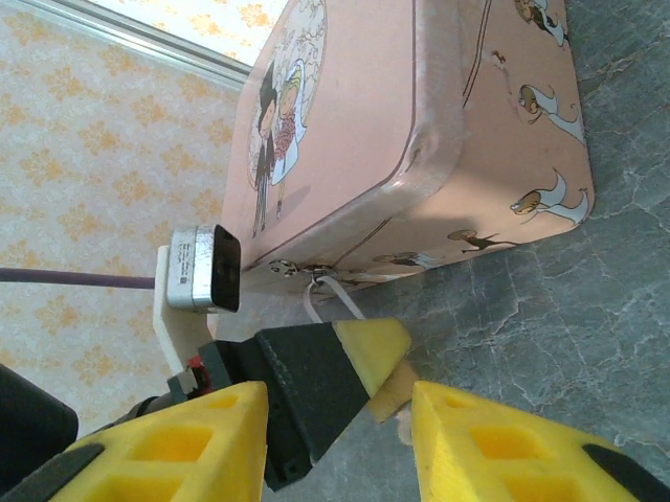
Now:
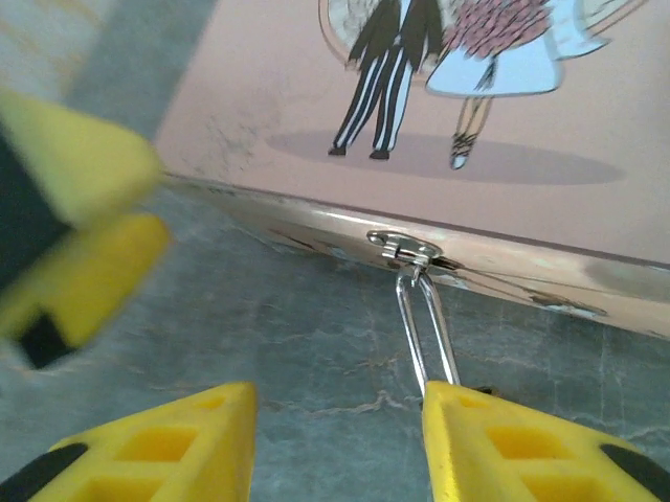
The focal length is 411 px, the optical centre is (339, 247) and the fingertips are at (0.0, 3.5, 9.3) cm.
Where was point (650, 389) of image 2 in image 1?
[499, 291]
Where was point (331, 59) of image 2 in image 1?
[251, 190]
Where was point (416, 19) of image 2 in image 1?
[268, 153]
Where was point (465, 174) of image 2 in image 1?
[281, 218]
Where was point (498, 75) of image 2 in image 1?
[286, 164]
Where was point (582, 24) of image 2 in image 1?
[301, 122]
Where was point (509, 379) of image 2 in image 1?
[432, 326]
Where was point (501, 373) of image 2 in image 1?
[428, 324]
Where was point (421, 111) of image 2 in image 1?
[270, 197]
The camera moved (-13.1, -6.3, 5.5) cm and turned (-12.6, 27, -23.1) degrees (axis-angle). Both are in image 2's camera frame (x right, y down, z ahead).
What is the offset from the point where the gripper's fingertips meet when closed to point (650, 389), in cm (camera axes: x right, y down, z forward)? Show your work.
In image 1: (499, 291)
Lens distortion: small
With the camera's turn undone = (499, 291) rotated by (12.6, -27, 23.1) degrees = (291, 219)
Shift in x = 291 − 650 = -359 px
Pixels from centre = 291 − 339 = -48 px
Depth = (focal length × move right − pixels from centre × move ahead) ÷ shift = (411 × (-13.1) − (-48) × 5.5) ÷ (-359) = (-5384.1 − (-264)) ÷ (-359) = -5120.1 ÷ (-359) = 14.3 cm
Right of the camera ≈ 11.0 cm
Down from the camera ≈ 5.0 cm
Offset = (right, down, depth) − fingertips = (11.0, 5.0, 14.3) − (0.0, 3.5, 9.3) = (11.0, 1.5, 5.0) cm
Between the fingers? no
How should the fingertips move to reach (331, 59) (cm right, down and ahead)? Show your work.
In image 1: (251, 190)
Lens distortion: small
With the camera's turn undone = (251, 190) rotated by (12.6, -27, 23.1) degrees = (60, -21)
Shift in x = 60 − 331 = -271 px
Pixels from centre = 60 − 339 = -279 px
Depth = (focal length × move right − pixels from centre × move ahead) ÷ shift = (411 × (-13.1) − (-279) × 5.5) ÷ (-271) = (-5384.1 − (-1534.5)) ÷ (-271) = -3849.6 ÷ (-271) = 14.2 cm
Right of the camera = (x − centre x) × depth ÷ focal length = (331 − 339) × 14.2 ÷ 411 = -0.3 cm
Down from the camera = (y − centre y) × depth ÷ focal length = (59 − 247) × 14.2 ÷ 411 = -6.5 cm
Offset = (right, down, depth) − fingertips = (-0.3, -6.5, 14.2) − (0.0, 3.5, 9.3) = (-0.3, -10.0, 4.9) cm
Between the fingers? no
